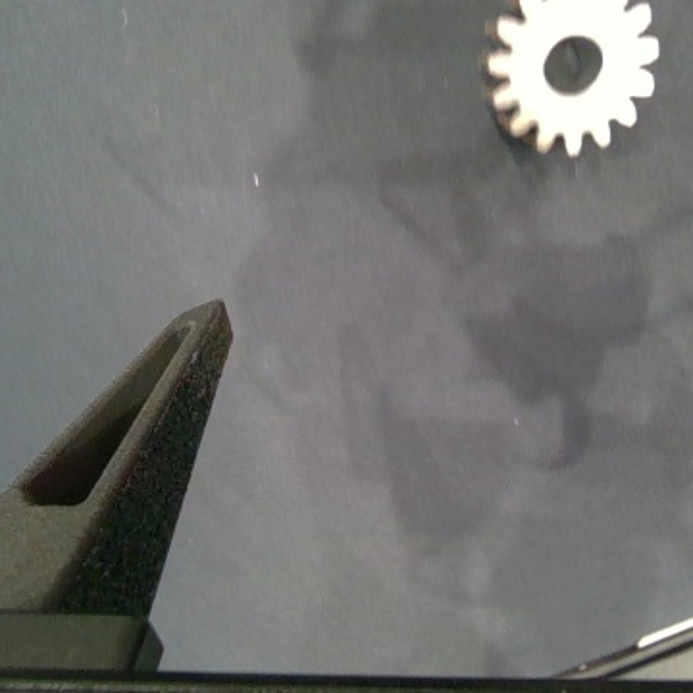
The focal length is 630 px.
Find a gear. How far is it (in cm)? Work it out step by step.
Position in the image: (566, 114)
Edges: (495, 77), (651, 77)
Size in the image = 651 - 495 = 156 px
Actual size ≈ 3.9 cm
Distance = focal length × actual size / size in the image = 630 × 3.9 / 156 = 15.8 cm
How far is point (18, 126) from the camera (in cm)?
17.7
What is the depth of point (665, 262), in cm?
20.4
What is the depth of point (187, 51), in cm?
17.0
